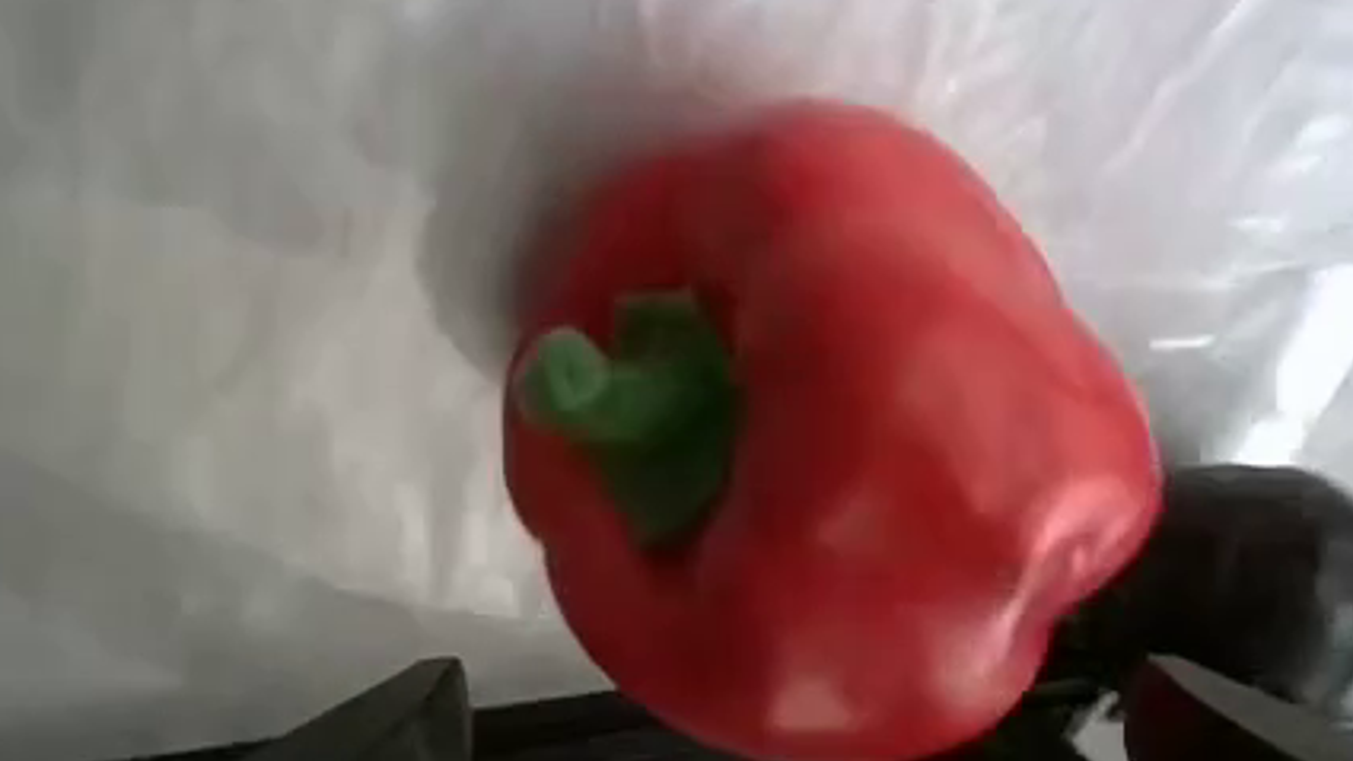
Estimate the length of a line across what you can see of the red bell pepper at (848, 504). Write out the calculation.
Real size ≈ 9.3 cm
Edge pixels: (620, 166), (995, 720)
Apparent size = √((995 - 620)² + (720 - 166)²) = 669 px
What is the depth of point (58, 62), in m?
0.116
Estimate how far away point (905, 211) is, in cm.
12.7
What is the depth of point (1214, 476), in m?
0.226
